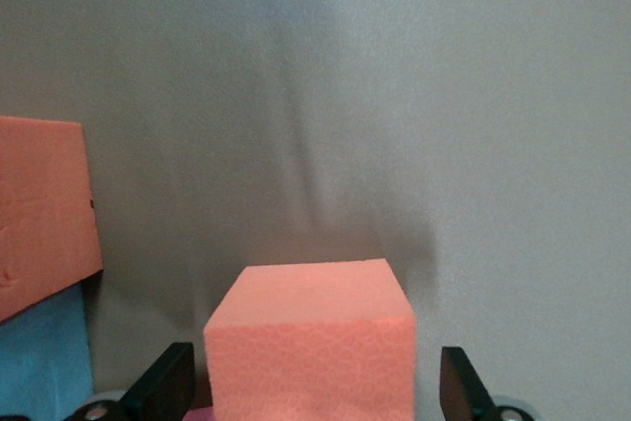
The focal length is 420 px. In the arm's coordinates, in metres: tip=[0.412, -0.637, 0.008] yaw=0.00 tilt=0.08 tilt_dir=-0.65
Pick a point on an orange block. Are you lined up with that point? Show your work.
Orange block: pixel (308, 371)
Where the gripper would land: (318, 367)
Error right in the image: about -0.002 m
Error up in the image: about 0.027 m
Image right, in the arm's axes = (cos(yaw), sin(yaw)) = (cos(0.00), sin(0.00)) = (1.000, 0.000)
Image up, in the arm's axes = (-sin(yaw), cos(yaw)) = (0.000, 1.000)
Move = error right * image right + error up * image up = -0.002 * (1.000, 0.000) + 0.027 * (0.000, 1.000) = (-0.002, 0.027) m
Target = tip + move = (0.412, -0.637) + (-0.002, 0.027) = (0.410, -0.610) m
Distance to move = sqrt((-0.002)^2 + 0.027^2) = 0.027 m
Lined up (within 0.02 m)? 0.027 >= 0.02, so no
